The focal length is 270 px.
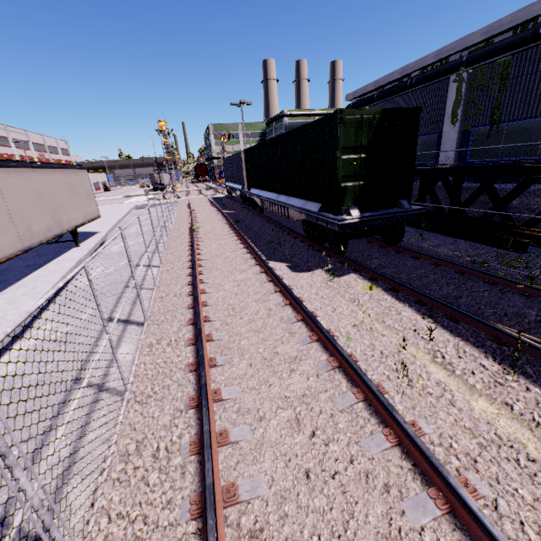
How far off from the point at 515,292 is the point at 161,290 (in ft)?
27.8

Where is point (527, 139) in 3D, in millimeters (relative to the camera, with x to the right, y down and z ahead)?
(10623, -5390, 11164)

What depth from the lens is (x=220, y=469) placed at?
2820mm

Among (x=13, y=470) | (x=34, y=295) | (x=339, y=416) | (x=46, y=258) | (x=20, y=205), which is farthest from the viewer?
(x=46, y=258)

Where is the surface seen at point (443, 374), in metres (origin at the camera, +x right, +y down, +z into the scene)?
(2.57, 1.55, 4.03)

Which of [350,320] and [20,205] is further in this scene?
[20,205]

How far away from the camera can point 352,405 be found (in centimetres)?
344

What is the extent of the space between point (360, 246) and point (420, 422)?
722 cm

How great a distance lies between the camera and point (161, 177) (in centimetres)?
5912

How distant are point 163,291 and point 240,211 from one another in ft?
44.2

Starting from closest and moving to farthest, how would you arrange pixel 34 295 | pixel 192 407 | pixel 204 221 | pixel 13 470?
pixel 13 470 < pixel 192 407 < pixel 34 295 < pixel 204 221

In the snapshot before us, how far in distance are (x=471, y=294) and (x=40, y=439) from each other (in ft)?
25.9

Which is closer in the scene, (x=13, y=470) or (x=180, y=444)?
(x=13, y=470)

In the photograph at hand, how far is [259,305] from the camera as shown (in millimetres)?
6137

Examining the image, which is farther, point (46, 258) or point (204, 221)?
point (204, 221)

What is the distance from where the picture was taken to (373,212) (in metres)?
7.78

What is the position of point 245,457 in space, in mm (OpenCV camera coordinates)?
(-270, 2024, 2924)

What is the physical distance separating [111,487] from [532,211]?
45.9 feet

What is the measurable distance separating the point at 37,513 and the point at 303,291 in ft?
18.0

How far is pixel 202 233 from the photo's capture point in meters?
13.7

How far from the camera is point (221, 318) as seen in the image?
5.73 m

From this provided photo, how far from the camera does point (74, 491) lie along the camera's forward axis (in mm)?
2891

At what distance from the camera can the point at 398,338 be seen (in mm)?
4910
